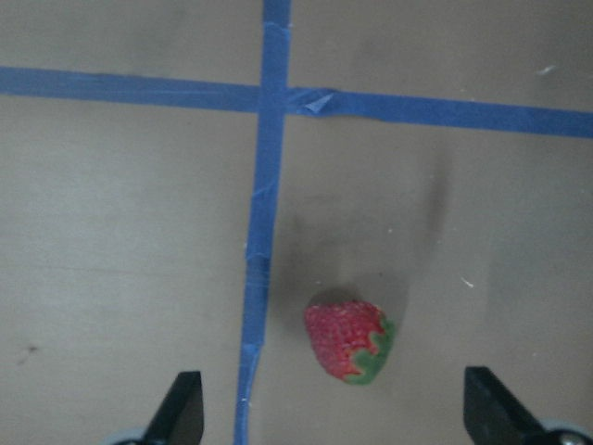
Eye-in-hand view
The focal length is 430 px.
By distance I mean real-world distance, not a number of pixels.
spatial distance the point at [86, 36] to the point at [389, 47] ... 110 mm
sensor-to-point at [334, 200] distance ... 171 mm
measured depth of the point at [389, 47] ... 159 mm
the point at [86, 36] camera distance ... 155 mm
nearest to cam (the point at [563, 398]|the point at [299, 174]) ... the point at [299, 174]
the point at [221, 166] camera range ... 167 mm
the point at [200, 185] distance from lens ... 168 mm
